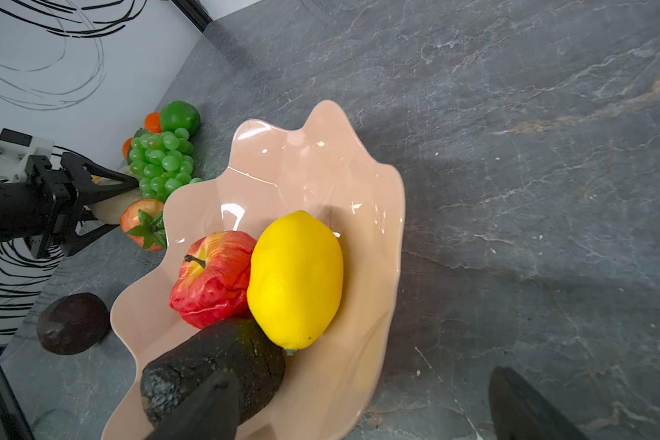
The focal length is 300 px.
In a depth map from this camera where larger values mean farther, would the glossy yellow lemon have a smaller value than the dark round fruit at pixel column 74, row 325?
yes
If the box drawn around the glossy yellow lemon is expanded until it covers the dark round fruit at pixel column 74, row 325 too, which vertical edge of the box stays where it was, the left or right one?
right
Which sideways direction, right or left, would bring the gripper nearer to the dark round fruit at pixel column 74, row 325 as the camera sees it?
left
Relative to the glossy yellow lemon, does the dark round fruit at pixel column 74, row 325 belong to the background or the foreground of the shot?
the background
Which way should a virtual pan shift the view, left or right, so that the streaked red plastic apple drifts toward the edge?
right
